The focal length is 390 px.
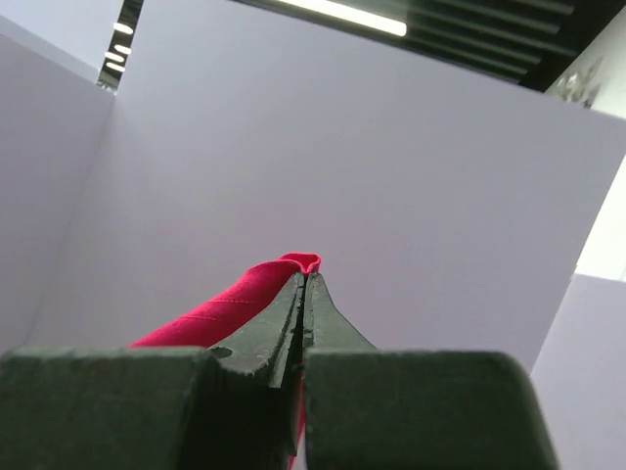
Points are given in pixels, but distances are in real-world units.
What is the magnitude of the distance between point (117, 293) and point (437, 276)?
2.671 ft

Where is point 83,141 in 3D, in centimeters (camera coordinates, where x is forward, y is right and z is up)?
(99.2, -61.7, 23.8)

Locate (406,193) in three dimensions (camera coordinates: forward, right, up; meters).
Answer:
(0.846, 0.188, 0.087)

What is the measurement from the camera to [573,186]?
771mm

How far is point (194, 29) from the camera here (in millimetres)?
952

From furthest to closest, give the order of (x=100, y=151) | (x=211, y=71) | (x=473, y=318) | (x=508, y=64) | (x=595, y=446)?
(x=508, y=64)
(x=100, y=151)
(x=211, y=71)
(x=473, y=318)
(x=595, y=446)

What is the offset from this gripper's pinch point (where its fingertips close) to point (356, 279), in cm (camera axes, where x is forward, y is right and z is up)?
(72.6, 8.7, -8.7)

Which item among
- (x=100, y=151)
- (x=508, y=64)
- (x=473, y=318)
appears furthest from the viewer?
(x=508, y=64)

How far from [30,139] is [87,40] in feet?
1.240

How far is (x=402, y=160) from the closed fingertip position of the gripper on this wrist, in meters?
0.743

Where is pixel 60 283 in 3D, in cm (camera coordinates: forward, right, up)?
(105.4, -72.1, -13.9)

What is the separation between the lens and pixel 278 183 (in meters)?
0.909

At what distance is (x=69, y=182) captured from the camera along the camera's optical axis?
1002 mm

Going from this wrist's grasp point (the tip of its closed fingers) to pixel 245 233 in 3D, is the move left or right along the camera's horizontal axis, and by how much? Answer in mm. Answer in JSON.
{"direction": "left", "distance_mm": 177}

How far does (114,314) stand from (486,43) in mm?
2945

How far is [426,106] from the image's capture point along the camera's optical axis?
83.4 cm

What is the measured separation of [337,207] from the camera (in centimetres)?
88.0

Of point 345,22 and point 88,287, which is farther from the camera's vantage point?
point 345,22

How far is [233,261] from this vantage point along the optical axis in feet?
3.085

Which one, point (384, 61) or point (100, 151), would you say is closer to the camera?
point (384, 61)

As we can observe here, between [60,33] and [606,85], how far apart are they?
2.618 m

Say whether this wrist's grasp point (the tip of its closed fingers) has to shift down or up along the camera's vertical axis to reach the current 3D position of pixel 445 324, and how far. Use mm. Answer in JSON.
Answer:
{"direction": "down", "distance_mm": 180}

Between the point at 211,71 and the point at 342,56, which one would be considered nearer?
the point at 342,56

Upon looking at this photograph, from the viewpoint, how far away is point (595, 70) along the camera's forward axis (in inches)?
92.21

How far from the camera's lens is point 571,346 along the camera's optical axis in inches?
30.27

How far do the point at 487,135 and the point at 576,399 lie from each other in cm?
54.3

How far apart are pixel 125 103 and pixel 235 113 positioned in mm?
317
